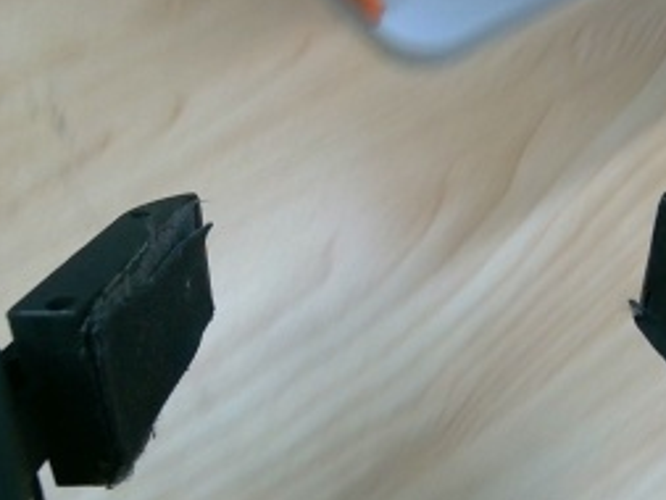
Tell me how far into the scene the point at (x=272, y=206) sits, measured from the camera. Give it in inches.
8.7 in

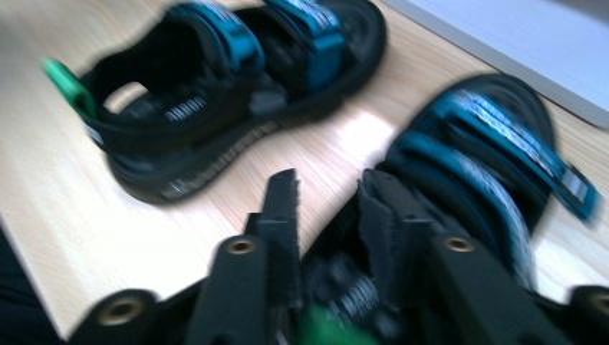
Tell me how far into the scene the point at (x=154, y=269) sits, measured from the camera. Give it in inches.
7.2 in

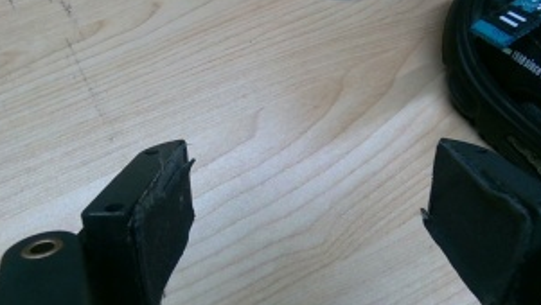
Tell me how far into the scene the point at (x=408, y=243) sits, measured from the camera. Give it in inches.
6.6 in

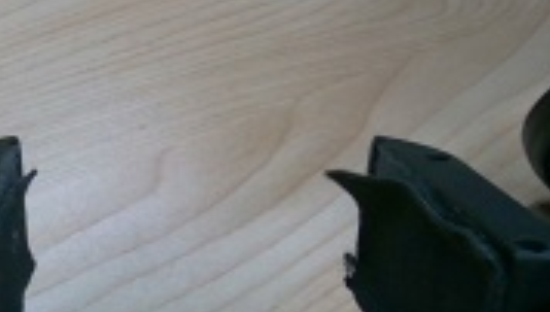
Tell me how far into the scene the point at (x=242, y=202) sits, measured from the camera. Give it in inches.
8.6 in

